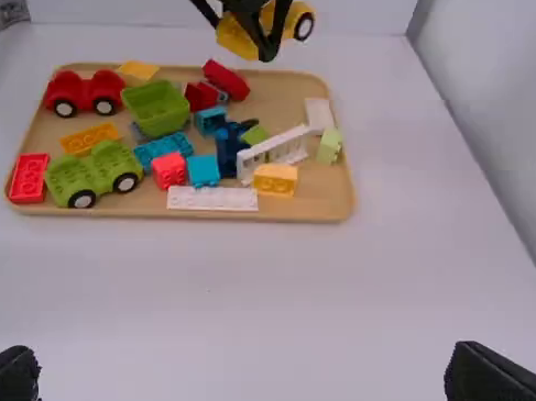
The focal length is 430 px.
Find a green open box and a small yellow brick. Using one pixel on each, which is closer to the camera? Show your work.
Green open box: at (156, 109), depth ~ 52.7 cm
Small yellow brick: at (275, 179), depth ~ 47.0 cm
Depths: 47.0 < 52.7
Answer: small yellow brick
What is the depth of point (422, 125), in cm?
59.3
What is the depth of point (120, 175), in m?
0.452
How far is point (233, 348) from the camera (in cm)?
37.5
